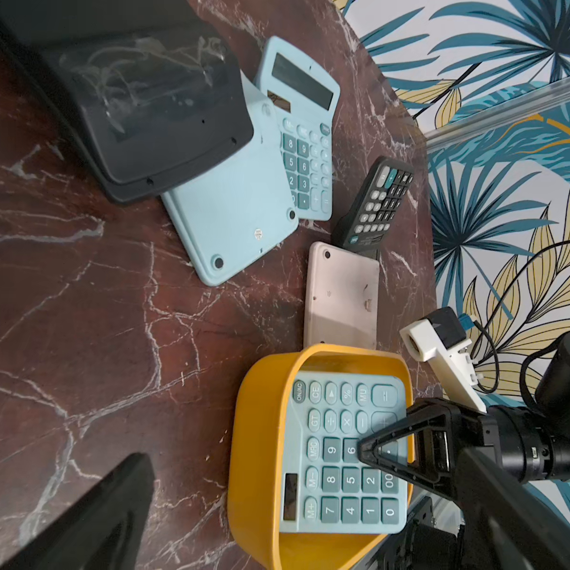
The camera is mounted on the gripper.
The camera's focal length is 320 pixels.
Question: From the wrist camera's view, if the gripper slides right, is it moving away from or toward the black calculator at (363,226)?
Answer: toward

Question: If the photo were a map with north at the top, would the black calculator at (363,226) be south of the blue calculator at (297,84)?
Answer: yes

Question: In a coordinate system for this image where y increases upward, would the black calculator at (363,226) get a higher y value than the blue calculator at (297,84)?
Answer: no

